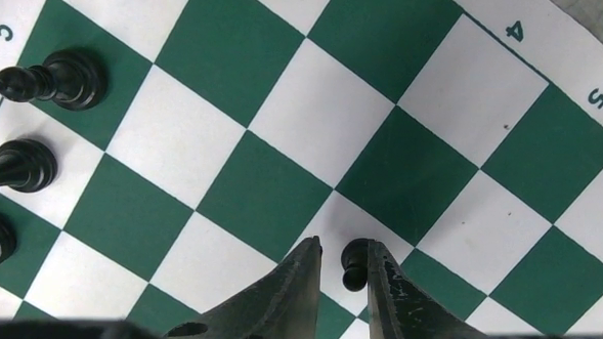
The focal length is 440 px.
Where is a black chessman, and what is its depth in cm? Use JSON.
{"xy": [66, 81], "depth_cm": 13.5}
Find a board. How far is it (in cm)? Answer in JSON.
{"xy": [386, 102], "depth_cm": 15.0}
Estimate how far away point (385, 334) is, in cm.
7.4
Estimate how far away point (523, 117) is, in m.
0.15
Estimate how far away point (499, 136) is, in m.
0.15
